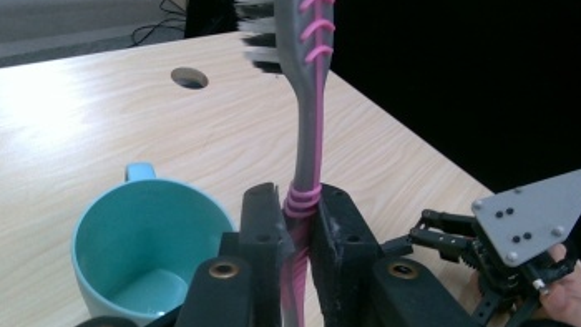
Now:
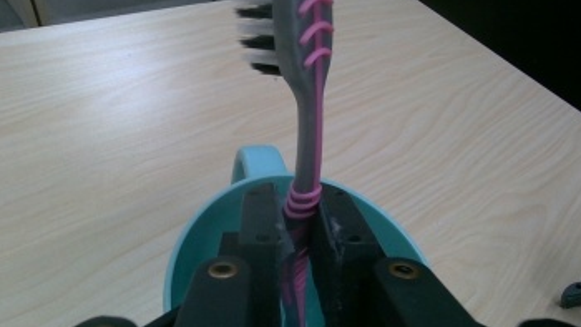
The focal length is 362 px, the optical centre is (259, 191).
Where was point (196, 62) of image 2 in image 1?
[106, 101]
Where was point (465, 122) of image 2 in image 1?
[323, 141]
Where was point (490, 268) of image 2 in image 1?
hidden
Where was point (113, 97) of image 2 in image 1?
[34, 131]
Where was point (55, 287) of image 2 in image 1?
out of view
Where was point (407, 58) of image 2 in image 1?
[282, 93]
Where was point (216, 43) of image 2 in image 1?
[123, 85]
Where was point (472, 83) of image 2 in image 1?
[331, 111]
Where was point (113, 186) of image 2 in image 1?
[37, 201]
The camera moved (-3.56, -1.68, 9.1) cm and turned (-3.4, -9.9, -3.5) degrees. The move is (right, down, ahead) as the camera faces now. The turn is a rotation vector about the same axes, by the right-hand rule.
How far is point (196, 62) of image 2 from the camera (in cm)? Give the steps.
Same point in image 1: (106, 101)
Lens distortion: small
With the camera's turn undone = (106, 101) rotated by (3.4, 9.9, 3.5) degrees = (179, 76)
Parallax in x = 179 - 196 = -17 px
Pixels from centre = 179 - 259 = -80 px
Depth = (focal length × move right - pixels from centre × move ahead) / parallax = (362 × (-3.56) - (-80) × 9.1) / (-17) = (-1288.72 - (-728)) / (-17) = -560.72 / (-17) = 33.0 cm
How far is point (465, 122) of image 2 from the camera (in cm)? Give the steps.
Same point in image 1: (323, 141)
Lens distortion: small
With the camera's turn undone = (323, 141) rotated by (3.4, 9.9, 3.5) degrees = (395, 122)
Parallax in x = 395 - 465 = -70 px
Pixels from centre = 395 - 259 = 136 px
Depth = (focal length × move right - pixels from centre × move ahead) / parallax = (362 × (-3.56) - 136 × 9.1) / (-70) = (-1288.72 - 1237.6) / (-70) = -2526.32 / (-70) = 36.1 cm
